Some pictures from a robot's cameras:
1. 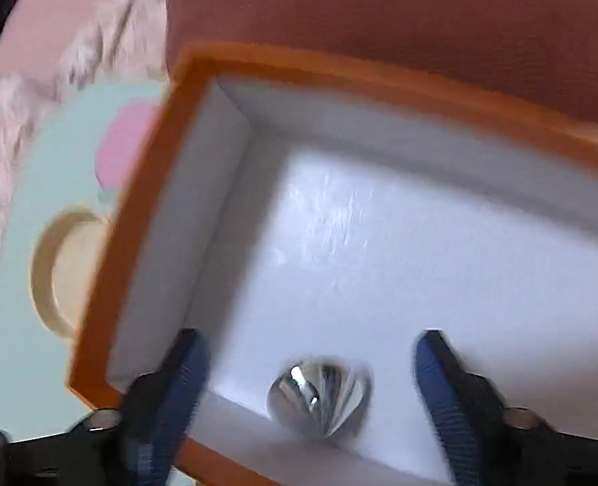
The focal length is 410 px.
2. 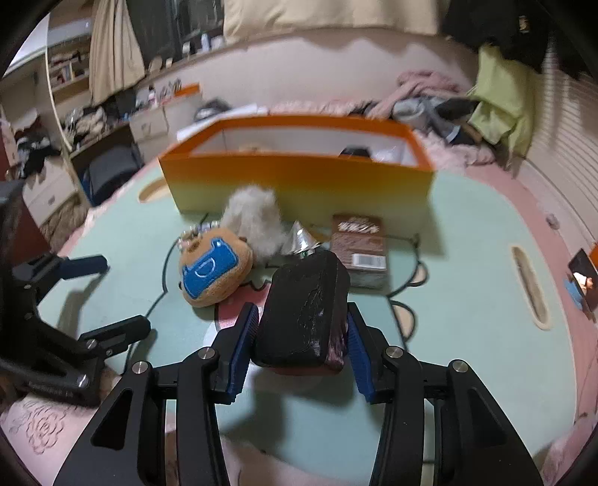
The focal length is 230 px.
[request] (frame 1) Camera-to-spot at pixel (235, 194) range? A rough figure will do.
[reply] roughly 0.18 metres
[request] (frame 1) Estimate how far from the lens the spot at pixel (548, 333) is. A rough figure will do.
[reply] roughly 0.13 metres
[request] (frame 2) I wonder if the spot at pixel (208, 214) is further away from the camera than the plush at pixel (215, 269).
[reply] yes
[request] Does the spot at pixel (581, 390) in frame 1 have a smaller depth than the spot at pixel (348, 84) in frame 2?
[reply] yes
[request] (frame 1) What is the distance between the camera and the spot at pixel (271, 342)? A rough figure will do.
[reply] roughly 0.17 metres
